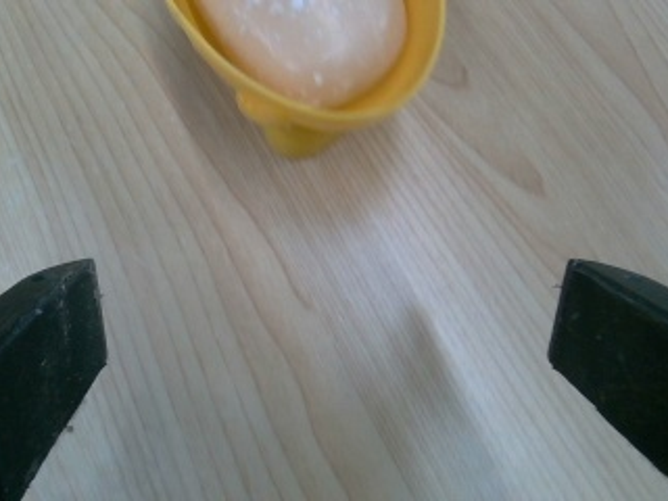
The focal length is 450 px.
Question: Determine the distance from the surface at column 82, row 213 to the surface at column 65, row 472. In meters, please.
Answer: about 0.093 meters

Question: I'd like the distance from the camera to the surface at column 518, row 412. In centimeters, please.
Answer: about 15.6 centimeters

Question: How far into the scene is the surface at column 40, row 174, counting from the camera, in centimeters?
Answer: about 16.8 centimeters

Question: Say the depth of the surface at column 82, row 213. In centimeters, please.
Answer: about 16.5 centimeters

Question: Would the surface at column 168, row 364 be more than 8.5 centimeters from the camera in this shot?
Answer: yes

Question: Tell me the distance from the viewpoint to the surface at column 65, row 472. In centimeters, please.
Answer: about 14.6 centimeters

